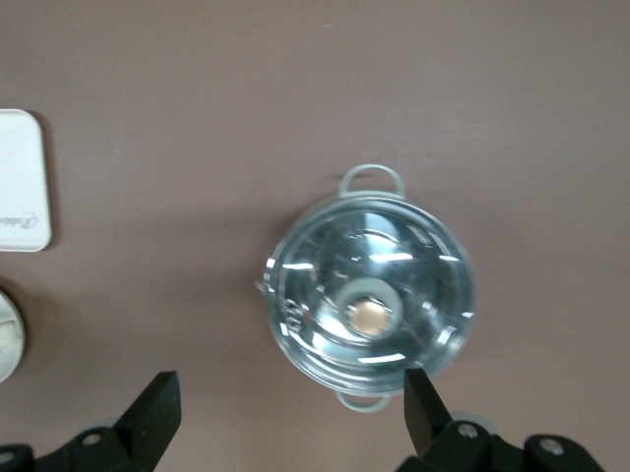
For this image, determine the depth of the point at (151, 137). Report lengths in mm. 566 mm
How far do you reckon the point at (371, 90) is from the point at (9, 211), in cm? 59.3 cm
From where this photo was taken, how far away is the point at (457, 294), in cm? 45.9 cm
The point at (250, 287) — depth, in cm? 59.0 cm
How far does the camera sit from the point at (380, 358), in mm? 497 mm
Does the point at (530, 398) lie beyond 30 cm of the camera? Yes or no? yes
